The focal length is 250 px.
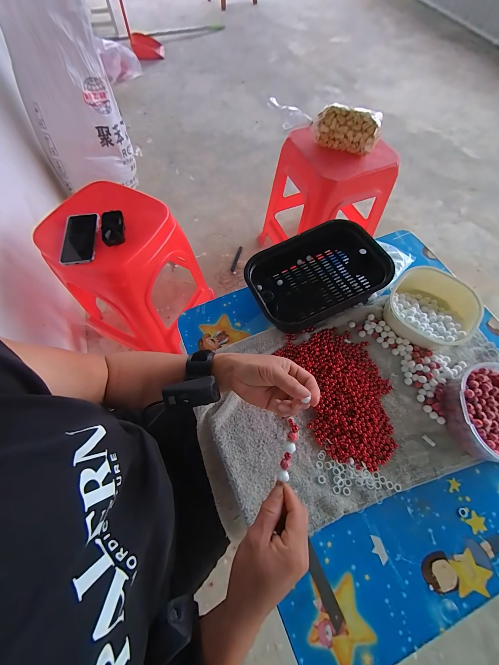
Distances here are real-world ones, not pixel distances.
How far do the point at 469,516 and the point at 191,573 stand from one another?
45.3cm

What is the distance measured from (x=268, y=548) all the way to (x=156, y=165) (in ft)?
6.355

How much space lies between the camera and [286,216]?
136.2 cm

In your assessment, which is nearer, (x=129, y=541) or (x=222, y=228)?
(x=129, y=541)

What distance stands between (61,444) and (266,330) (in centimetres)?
36.7

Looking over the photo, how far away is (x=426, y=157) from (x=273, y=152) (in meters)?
0.994

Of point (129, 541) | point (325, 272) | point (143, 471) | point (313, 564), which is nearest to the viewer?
point (129, 541)

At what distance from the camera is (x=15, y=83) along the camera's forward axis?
0.980m

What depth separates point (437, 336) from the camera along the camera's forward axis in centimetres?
43.8

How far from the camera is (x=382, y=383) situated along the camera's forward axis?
458mm

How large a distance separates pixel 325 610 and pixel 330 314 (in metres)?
0.447

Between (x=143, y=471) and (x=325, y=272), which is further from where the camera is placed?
(x=325, y=272)

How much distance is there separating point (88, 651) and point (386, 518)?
0.386m

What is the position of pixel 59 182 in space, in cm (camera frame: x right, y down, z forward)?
(-90.2, -70.9, 120.3)

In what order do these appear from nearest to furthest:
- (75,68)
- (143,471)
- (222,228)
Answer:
(143,471) → (75,68) → (222,228)

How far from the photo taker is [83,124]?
3.373 feet

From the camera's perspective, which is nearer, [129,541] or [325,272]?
[129,541]

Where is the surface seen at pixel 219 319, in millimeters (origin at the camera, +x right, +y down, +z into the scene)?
(-62, -27, 530)

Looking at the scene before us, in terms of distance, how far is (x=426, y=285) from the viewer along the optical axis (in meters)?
0.511

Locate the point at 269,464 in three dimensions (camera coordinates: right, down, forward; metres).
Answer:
(0.032, 0.215, 0.414)

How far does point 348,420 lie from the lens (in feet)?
1.409

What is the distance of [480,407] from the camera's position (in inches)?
15.33

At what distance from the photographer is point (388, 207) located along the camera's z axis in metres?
1.401
